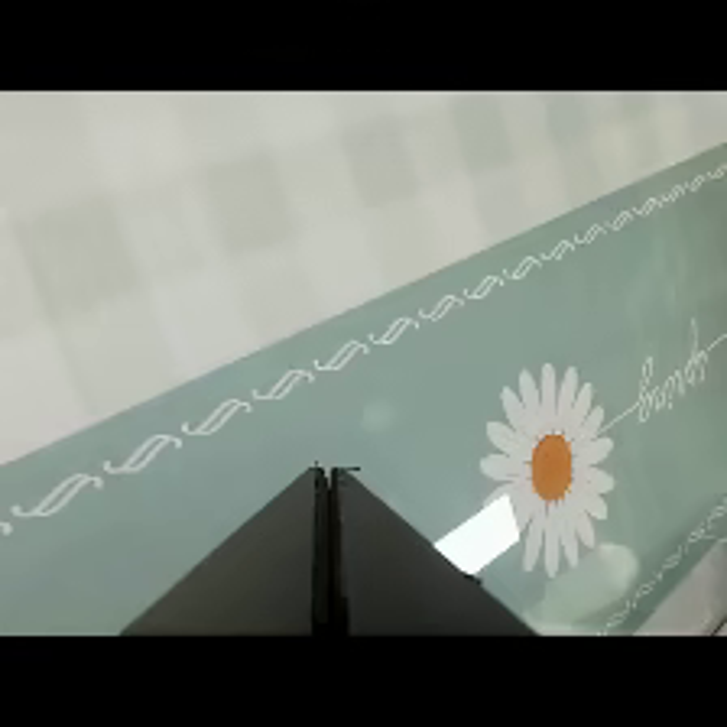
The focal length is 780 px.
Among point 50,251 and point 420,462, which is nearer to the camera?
point 50,251

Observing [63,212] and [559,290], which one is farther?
[559,290]

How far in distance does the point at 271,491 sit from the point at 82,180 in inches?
5.82

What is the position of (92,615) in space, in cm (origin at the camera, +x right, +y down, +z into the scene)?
(-9.1, 8.9, 28.9)

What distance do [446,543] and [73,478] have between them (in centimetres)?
19.7

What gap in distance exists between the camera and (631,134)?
514 millimetres

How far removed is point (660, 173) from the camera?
535 millimetres

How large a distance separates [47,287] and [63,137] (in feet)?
0.185

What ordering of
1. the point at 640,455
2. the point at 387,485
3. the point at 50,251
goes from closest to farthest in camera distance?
the point at 50,251, the point at 387,485, the point at 640,455

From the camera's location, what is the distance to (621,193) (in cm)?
50.5

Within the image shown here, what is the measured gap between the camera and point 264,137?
0.342m

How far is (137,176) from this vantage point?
306mm

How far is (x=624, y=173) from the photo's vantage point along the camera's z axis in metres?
0.509

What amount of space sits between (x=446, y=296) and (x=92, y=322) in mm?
188

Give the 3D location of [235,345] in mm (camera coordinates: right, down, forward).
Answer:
(-44, -13, 331)

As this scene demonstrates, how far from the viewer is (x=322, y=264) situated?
0.359 metres

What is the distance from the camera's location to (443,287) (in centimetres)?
40.5

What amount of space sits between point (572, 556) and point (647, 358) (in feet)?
0.481

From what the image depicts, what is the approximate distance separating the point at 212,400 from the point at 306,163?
0.118m

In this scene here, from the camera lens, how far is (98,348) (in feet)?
0.968

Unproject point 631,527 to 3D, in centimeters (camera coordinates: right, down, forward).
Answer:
(18.7, 9.7, 49.9)

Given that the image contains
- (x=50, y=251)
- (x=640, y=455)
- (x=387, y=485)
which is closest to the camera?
(x=50, y=251)

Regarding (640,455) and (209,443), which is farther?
(640,455)
